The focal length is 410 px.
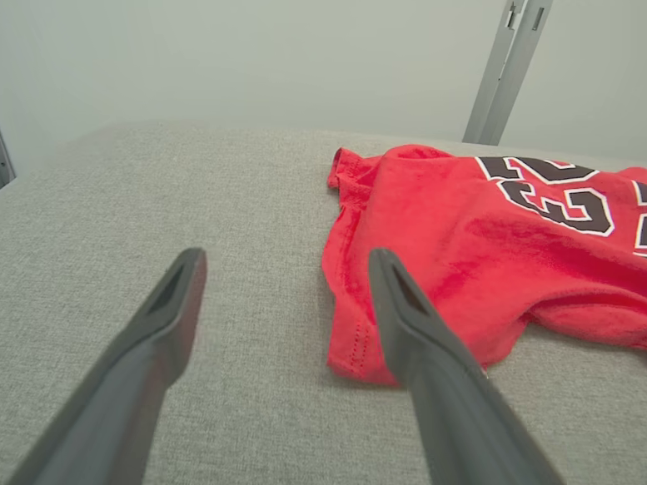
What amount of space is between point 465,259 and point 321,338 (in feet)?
0.337

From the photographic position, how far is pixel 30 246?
0.266 meters

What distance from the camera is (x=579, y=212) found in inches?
12.31

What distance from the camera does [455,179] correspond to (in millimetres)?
323

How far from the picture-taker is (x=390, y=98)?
792 mm

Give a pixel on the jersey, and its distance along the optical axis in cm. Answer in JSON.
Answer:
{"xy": [532, 269], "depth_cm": 27.3}

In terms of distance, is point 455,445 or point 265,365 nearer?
point 455,445

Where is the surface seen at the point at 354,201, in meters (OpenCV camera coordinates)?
(0.024, -0.033, 0.334)

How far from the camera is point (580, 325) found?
24.5cm

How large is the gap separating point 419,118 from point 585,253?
1.962ft

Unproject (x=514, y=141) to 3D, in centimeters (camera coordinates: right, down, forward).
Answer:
(37.4, -20.1, 84.7)

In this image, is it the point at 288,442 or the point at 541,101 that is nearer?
the point at 288,442

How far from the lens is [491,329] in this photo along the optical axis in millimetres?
222

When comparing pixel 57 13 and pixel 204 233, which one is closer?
pixel 204 233

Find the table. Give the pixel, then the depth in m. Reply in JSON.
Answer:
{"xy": [74, 218], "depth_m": 0.296}

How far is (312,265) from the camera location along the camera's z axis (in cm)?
27.8

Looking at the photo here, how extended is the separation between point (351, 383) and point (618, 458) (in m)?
0.131

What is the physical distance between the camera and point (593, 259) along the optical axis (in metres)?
0.275

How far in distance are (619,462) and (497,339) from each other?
0.251 ft
